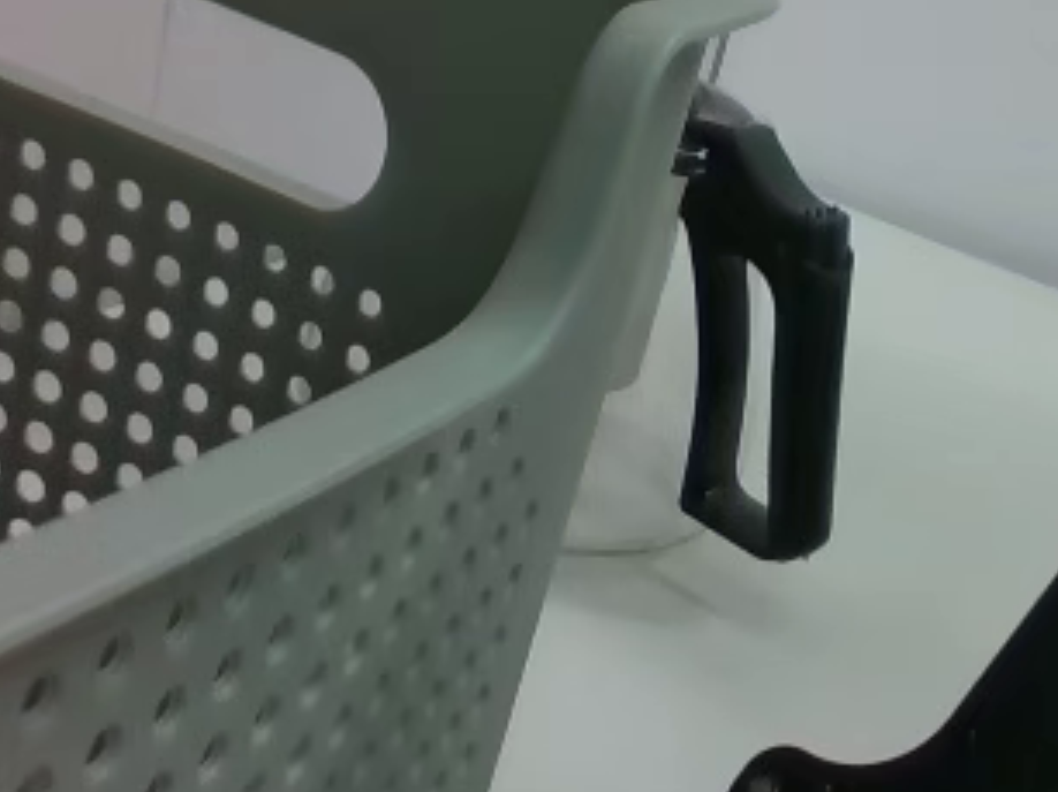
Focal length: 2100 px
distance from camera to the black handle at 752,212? Roughly 51.1 cm
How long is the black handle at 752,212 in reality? Roughly 10.9 cm
